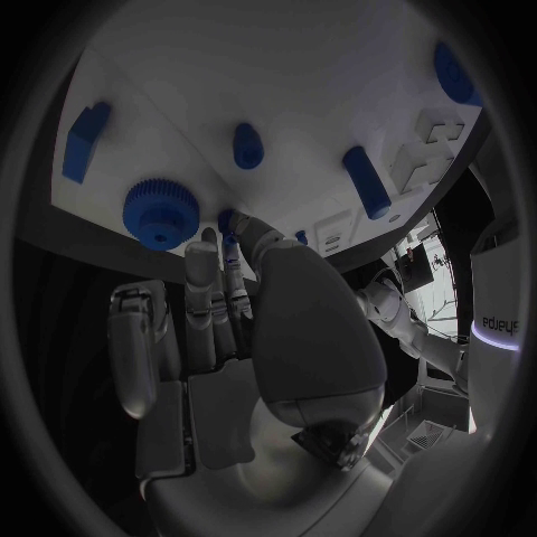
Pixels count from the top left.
Q: Please report the distance between the lens and the longer blue cylinder. Roughly is fine.
A: 7 cm.
Q: From where the camera stands, is the blue gear or the short blue stub closer?
A: The short blue stub.
Q: Looking at this photo, what's the depth of the small blue peg? Roughly is fine.
A: 12 cm.
Q: From end to end, how long is the short blue stub? Roughly is fine.
A: 2 cm.
